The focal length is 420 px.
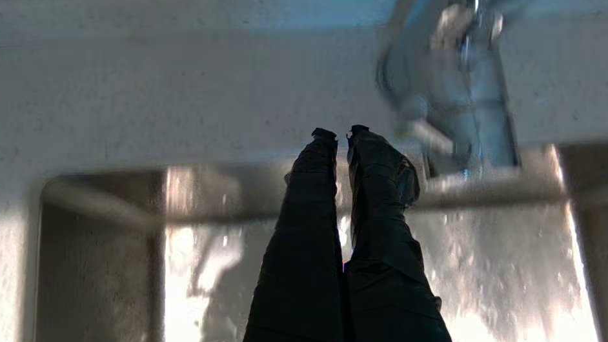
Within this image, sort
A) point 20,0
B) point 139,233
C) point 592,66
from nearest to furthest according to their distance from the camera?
point 20,0 → point 592,66 → point 139,233

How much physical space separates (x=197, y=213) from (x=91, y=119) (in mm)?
176

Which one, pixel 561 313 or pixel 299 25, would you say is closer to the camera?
pixel 299 25

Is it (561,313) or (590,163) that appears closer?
(590,163)

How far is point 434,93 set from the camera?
19.2 centimetres

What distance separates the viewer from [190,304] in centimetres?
42.7

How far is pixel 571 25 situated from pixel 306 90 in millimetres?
181

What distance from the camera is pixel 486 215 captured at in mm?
466

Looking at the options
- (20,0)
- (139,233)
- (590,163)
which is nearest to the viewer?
(20,0)

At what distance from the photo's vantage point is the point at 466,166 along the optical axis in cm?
18.9

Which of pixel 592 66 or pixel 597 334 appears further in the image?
pixel 597 334

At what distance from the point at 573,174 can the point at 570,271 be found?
0.15 m

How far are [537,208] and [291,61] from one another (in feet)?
1.14

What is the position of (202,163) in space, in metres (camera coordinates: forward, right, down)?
(0.259, -0.062, -0.004)

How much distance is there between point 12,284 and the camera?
23.3 cm

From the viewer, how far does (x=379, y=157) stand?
0.427 feet

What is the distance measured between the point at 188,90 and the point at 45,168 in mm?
98

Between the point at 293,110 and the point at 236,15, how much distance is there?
0.217 ft

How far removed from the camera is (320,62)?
0.27 m

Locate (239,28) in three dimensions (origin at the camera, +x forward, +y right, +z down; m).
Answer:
(0.267, -0.040, -0.090)

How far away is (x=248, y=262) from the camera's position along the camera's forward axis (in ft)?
1.45

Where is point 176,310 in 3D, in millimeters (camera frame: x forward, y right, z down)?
(425, -131, 143)

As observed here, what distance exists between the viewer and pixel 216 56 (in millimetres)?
269
